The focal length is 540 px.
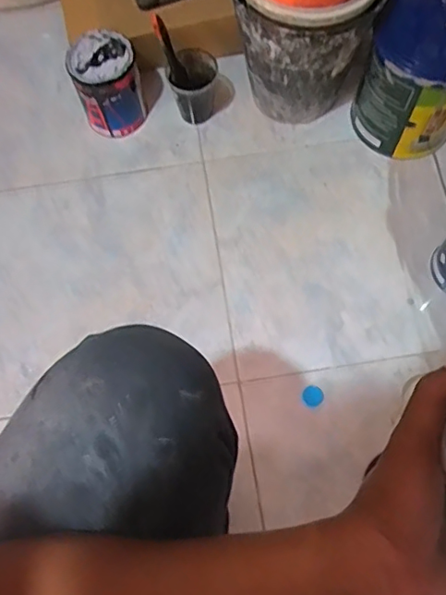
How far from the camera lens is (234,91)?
95.5 centimetres

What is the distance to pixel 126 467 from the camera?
34.3cm

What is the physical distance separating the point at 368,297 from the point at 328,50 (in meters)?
0.354

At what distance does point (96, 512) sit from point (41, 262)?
0.559 metres

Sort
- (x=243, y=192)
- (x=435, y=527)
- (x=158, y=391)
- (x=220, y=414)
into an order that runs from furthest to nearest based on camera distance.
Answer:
(x=243, y=192)
(x=220, y=414)
(x=158, y=391)
(x=435, y=527)

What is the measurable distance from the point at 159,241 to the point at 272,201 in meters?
0.201

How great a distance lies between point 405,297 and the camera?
84.5cm

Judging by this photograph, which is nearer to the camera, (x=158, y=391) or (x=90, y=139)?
(x=158, y=391)

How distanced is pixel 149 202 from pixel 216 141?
16.5 cm

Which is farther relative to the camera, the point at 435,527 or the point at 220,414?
the point at 220,414

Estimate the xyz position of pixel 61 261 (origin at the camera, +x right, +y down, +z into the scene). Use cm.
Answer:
(-24.5, -5.5, 83.0)

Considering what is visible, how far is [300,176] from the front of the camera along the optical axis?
36.59 inches

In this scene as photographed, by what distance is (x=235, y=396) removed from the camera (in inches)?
31.26

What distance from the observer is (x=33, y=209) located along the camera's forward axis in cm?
88.1

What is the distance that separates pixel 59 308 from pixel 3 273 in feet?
0.365

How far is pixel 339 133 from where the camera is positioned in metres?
0.945

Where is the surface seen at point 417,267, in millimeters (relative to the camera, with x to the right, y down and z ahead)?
(321, -49, 898)

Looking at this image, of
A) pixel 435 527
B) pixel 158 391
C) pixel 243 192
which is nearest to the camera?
pixel 435 527

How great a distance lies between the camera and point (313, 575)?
0.282m

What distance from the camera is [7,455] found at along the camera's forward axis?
1.178 feet

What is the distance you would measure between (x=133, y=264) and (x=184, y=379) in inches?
20.39

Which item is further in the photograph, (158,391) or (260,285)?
(260,285)

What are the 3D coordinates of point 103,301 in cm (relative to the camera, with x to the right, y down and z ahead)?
(-18.1, 0.7, 82.5)
